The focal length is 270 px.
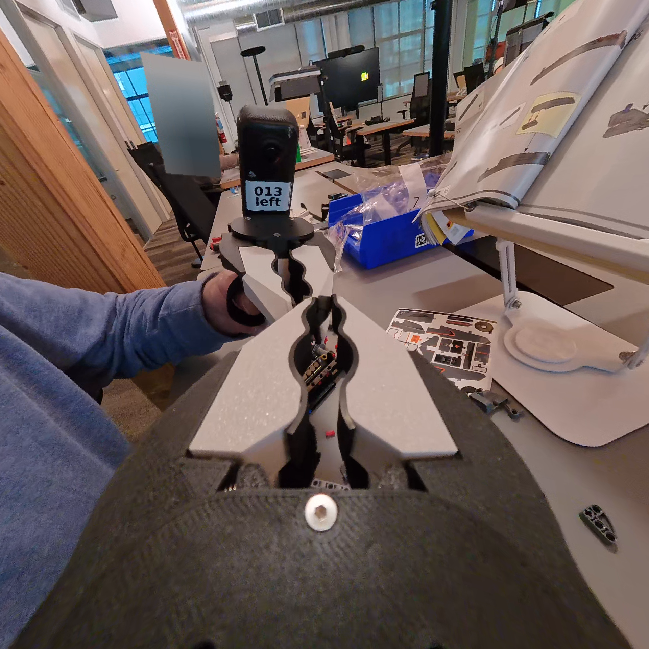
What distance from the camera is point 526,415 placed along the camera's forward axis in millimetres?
292

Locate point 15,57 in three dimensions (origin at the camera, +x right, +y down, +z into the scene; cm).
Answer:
(-56.8, -49.1, 50.1)

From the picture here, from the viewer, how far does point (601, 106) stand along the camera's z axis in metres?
0.230

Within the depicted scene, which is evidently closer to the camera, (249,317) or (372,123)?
(249,317)

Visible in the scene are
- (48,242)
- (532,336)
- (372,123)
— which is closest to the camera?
(532,336)

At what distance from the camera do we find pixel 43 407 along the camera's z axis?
25.7 centimetres

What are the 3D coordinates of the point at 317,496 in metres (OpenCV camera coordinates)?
(-0.001, 0.033, 0.052)

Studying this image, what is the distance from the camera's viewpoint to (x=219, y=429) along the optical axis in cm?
6.8

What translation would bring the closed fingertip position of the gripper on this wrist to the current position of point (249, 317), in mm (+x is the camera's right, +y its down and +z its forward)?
(-73, 8, 111)

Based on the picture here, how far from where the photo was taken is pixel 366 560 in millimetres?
44

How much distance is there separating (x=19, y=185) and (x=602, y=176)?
32.98 inches

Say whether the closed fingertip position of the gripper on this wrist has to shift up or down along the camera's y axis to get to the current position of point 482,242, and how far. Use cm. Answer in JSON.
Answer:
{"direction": "up", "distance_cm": 16.3}

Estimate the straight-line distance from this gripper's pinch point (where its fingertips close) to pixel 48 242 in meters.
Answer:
0.710

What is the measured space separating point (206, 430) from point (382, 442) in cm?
4.3

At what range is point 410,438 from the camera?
0.067m

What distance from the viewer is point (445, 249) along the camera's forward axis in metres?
0.595

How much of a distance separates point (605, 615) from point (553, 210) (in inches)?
11.45

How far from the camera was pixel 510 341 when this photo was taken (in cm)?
35.9

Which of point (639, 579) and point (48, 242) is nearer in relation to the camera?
point (639, 579)

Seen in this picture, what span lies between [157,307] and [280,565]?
15.30 inches

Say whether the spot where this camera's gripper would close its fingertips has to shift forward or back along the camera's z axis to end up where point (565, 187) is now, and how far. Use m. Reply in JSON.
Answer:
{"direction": "forward", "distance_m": 0.084}

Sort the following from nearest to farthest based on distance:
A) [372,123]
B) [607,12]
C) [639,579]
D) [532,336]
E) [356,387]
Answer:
1. [356,387]
2. [639,579]
3. [607,12]
4. [532,336]
5. [372,123]

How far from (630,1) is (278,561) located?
1.422 ft

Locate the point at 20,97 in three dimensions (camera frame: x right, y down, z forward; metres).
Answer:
(-0.542, -0.403, 0.485)

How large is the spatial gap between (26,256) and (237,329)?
57.9cm

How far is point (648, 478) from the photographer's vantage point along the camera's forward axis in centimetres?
23.1
